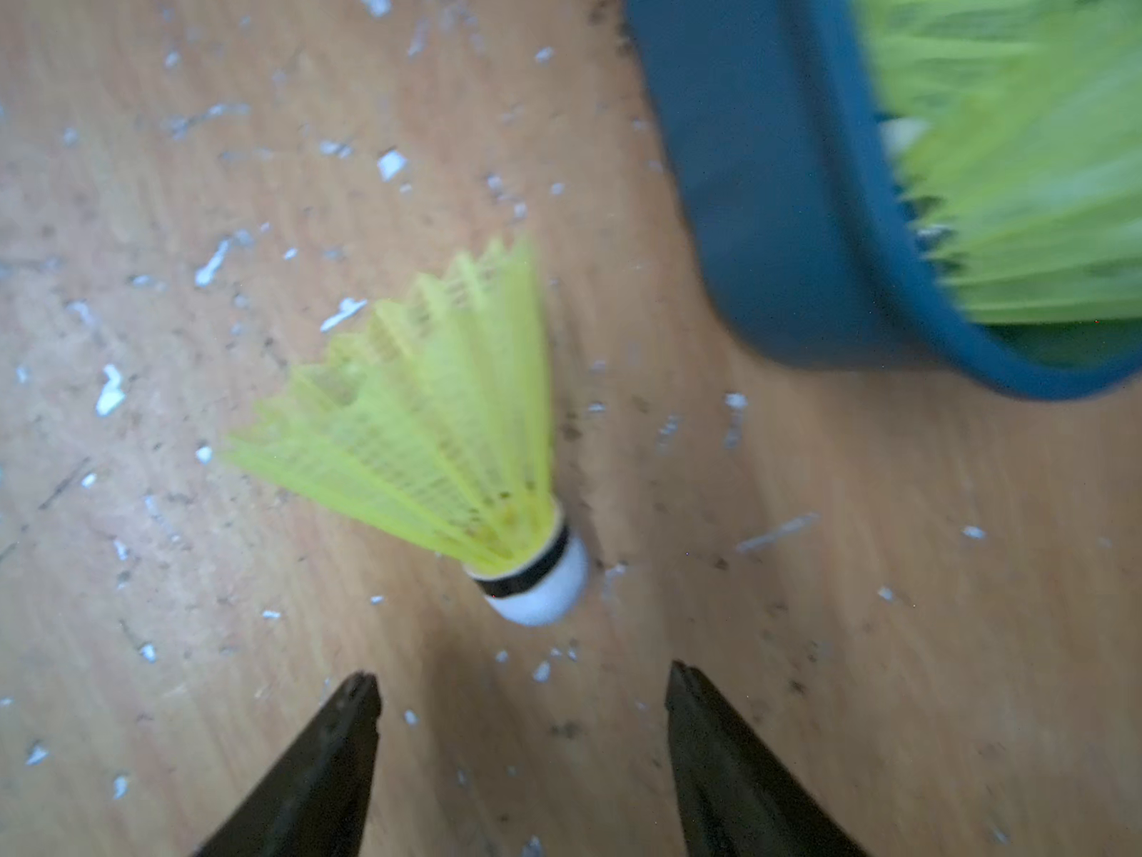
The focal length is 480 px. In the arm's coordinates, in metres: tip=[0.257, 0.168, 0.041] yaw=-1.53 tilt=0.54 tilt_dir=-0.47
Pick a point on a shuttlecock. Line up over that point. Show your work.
Shuttlecock: pixel (1042, 168)
Going straight down, the gripper lands at: (474, 631)
Gap right in the image ≈ 0.102 m
Gap up in the image ≈ 0.100 m
Image right, in the arm's axes = (cos(yaw), sin(yaw)) = (cos(-1.53), sin(-1.53)) = (0.041, -0.999)
Image up, in the arm's axes = (-sin(yaw), cos(yaw)) = (0.999, 0.041)
Move = gap right × image right + gap up × image up = 0.102 × (0.041, -0.999) + 0.100 × (0.999, 0.041) = (0.104, -0.098) m
Goal = tip + move = (0.257, 0.168) + (0.104, -0.098) = (0.361, 0.070) m
Length of the move = √(0.104² + (-0.098)²) = 0.143 m
Lined up before the move (within 0.02 m)? 0.143 ≥ 0.02, so no
